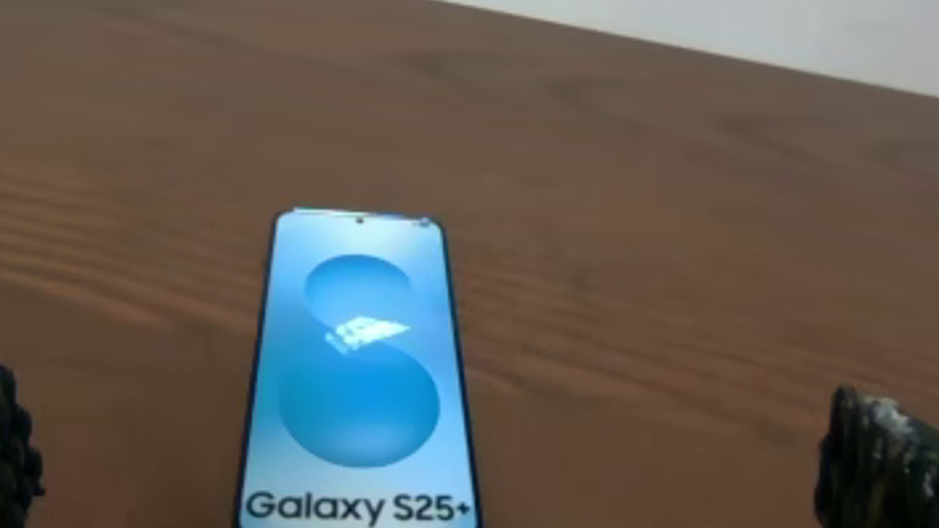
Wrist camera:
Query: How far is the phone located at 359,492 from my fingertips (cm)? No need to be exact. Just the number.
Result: 19
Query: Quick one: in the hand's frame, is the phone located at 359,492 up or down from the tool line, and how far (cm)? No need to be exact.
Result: down 14
